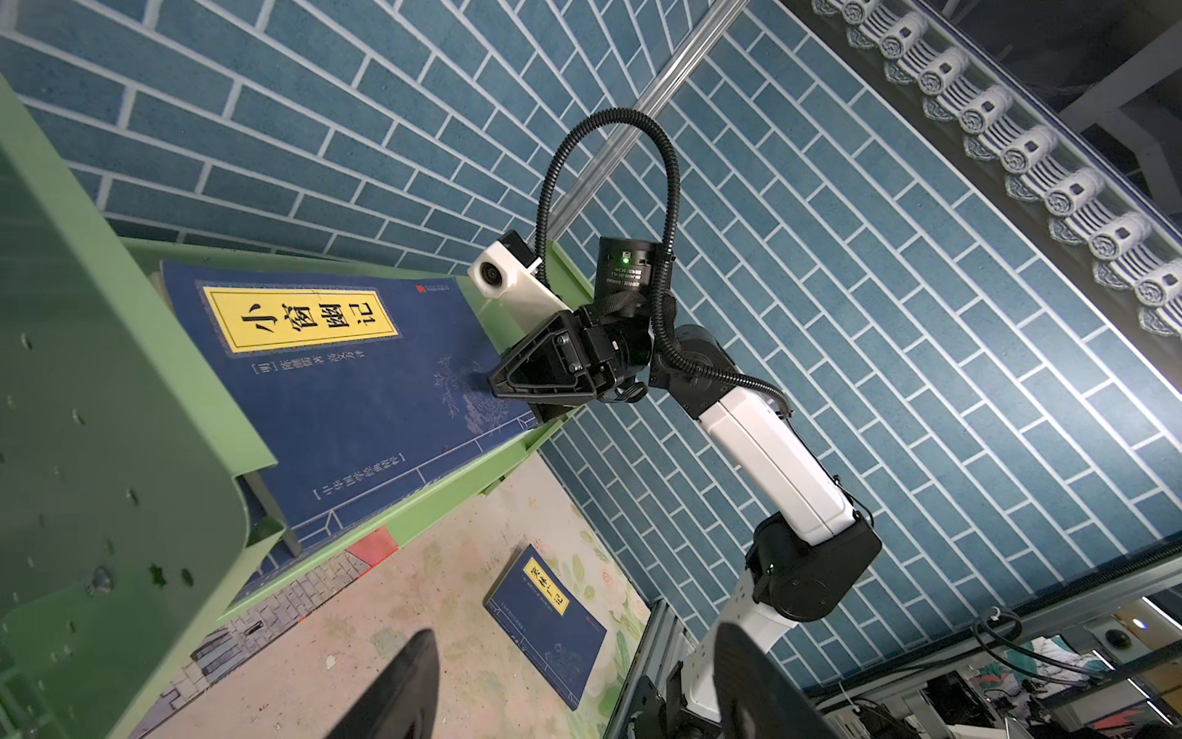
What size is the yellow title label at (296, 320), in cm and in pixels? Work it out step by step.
Physical span ~ 9.1 cm
Edge pixels: (216, 319), (392, 323)
Span in pixels = sqrt((392 - 216)**2 + (323 - 319)**2) = 176 px
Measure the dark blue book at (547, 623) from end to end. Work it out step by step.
Physical span ~ 19.1 cm
Edge pixels: (503, 572), (590, 671)
Span in pixels = sqrt((590 - 503)**2 + (671 - 572)**2) = 132 px
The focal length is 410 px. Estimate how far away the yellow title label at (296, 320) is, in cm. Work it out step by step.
Distance from the camera = focal length * physical span / span in pixels = 410 * 9.1 / 176 = 21.2 cm
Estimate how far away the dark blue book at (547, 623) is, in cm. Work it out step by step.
Distance from the camera = focal length * physical span / span in pixels = 410 * 19.1 / 132 = 59.3 cm
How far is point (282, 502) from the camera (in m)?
0.169
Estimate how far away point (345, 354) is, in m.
0.231
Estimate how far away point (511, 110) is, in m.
0.595
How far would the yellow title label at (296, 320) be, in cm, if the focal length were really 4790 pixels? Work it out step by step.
Distance from the camera = focal length * physical span / span in pixels = 4790 * 9.1 / 176 = 247.7 cm
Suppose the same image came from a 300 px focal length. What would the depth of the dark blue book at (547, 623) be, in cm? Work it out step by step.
Distance from the camera = focal length * physical span / span in pixels = 300 * 19.1 / 132 = 43.4 cm
